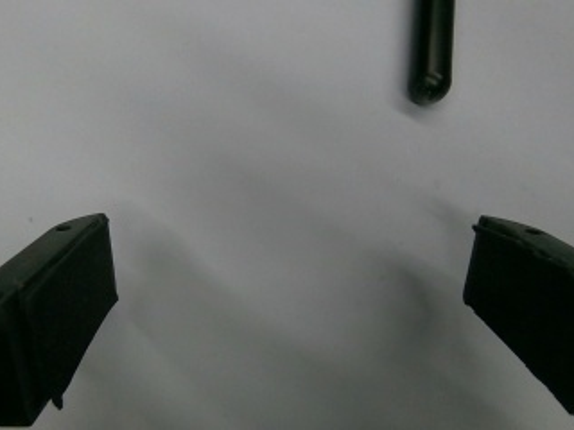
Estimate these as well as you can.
Checking: how far is pixel (112, 85) from my camera right now?
(a) 24.6 cm
(b) 11.6 cm
(c) 5.5 cm
(d) 52.2 cm
=> b
If I'm looking through this camera, how far away is pixel (431, 68)?
(a) 11.4 cm
(b) 39.2 cm
(c) 21.1 cm
(d) 72.6 cm
=> a
What distance separates pixel (431, 68) from pixel (49, 255)?
(a) 24.2 cm
(b) 10.8 cm
(c) 16.1 cm
(d) 7.2 cm
=> b
Tell me the distance from the viewpoint to pixel (501, 278).
(a) 13.1 cm
(b) 8.2 cm
=> b
Length of the straight line joining pixel (323, 400) and pixel (501, 278)?
(a) 9.4 cm
(b) 5.3 cm
(c) 3.0 cm
=> b
